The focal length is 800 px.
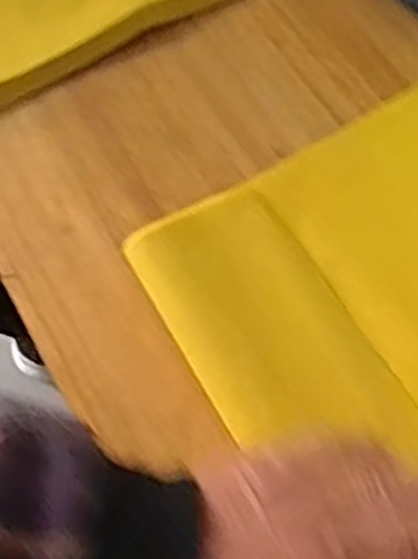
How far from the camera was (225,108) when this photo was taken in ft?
1.546

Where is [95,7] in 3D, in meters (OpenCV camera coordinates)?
(-0.071, -0.169, 0.477)

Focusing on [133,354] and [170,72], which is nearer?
[133,354]

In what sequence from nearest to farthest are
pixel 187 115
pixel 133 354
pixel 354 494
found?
pixel 354 494 → pixel 133 354 → pixel 187 115

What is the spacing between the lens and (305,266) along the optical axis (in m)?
0.434

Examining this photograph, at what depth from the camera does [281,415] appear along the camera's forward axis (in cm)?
41.4

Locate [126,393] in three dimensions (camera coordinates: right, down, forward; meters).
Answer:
(-0.043, 0.057, 0.418)

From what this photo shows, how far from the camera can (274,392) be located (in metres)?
0.418

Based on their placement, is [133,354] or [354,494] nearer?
[354,494]

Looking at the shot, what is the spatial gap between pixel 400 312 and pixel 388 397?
0.044 m

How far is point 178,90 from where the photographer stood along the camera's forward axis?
47.2 cm

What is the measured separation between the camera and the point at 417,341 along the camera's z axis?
42.8 centimetres

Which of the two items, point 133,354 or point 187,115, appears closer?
point 133,354

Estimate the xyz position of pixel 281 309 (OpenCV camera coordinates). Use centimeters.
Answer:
(3.7, 1.5, 42.8)

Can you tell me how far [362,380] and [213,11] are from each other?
23.8 cm

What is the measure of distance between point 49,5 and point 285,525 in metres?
0.327

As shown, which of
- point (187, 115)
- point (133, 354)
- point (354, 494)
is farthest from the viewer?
point (187, 115)

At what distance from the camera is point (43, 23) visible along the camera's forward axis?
47.3cm

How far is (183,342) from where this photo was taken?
421 millimetres

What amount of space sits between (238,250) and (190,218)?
3.0cm

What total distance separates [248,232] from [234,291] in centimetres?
3.3

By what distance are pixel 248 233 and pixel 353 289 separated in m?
0.061

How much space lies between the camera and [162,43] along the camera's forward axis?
47.9 cm
